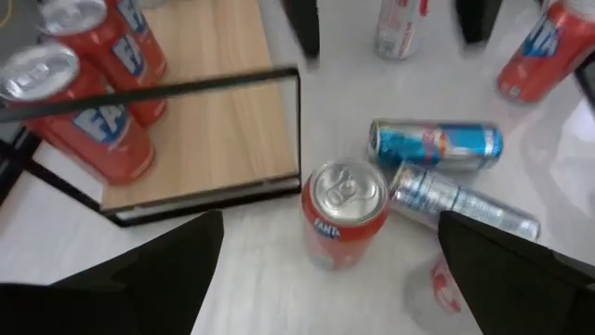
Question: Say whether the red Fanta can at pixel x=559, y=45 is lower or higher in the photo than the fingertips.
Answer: Higher.

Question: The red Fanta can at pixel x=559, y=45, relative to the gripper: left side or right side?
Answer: Right.

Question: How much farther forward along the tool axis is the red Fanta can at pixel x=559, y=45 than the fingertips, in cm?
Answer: Approx. 26.3 centimeters.

